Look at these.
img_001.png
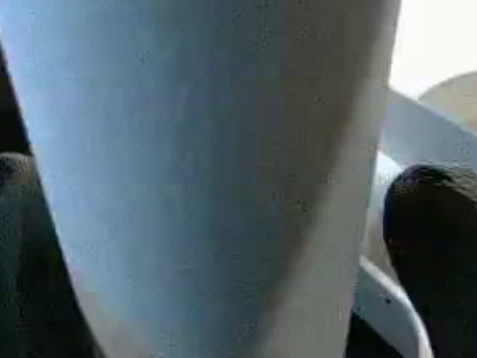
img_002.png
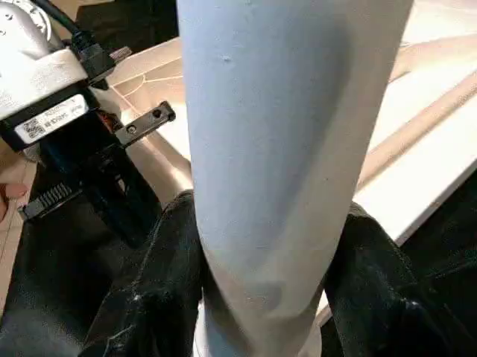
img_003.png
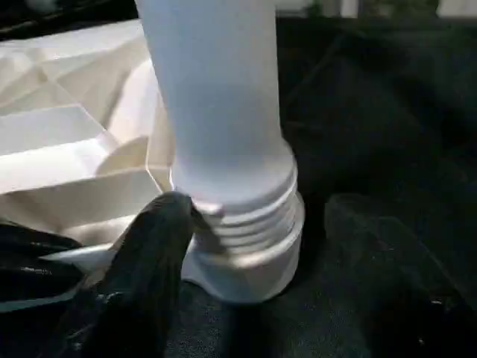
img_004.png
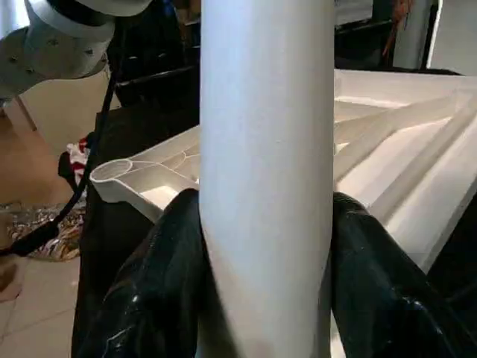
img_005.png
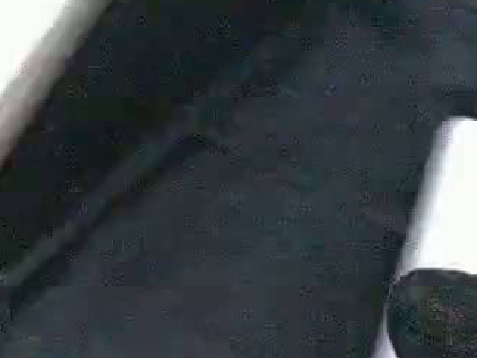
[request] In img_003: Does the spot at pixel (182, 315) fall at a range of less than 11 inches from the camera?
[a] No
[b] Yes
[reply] b
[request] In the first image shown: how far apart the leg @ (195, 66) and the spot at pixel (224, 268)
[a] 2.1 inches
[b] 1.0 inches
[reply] b
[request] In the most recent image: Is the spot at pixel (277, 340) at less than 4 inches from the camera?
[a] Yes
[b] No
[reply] b
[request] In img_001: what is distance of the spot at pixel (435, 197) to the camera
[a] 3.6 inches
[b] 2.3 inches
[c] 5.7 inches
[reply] a
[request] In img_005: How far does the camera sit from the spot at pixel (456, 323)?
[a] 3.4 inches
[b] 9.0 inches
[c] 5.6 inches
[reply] a
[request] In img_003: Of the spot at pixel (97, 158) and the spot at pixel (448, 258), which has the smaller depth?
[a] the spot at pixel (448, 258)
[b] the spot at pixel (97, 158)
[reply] a
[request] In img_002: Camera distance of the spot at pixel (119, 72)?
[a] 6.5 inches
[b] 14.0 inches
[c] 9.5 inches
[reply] b
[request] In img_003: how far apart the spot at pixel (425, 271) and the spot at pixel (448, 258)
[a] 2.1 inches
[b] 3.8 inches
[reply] b
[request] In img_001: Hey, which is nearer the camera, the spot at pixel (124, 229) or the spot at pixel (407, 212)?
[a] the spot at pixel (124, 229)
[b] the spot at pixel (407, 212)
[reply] a
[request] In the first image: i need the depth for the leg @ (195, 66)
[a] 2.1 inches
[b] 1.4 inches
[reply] a
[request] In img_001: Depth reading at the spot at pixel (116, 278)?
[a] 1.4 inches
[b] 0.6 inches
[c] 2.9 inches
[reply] c
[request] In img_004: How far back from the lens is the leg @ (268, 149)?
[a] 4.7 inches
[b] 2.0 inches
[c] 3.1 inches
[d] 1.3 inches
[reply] c
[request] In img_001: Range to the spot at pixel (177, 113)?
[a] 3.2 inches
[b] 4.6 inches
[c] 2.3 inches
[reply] c
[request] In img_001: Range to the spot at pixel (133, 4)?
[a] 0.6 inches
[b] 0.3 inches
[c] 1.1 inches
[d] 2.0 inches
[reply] d
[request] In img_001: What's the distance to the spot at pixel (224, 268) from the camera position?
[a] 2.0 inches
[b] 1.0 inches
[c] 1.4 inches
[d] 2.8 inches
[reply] d
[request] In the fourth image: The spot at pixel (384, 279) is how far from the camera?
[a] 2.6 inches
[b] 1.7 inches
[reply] a
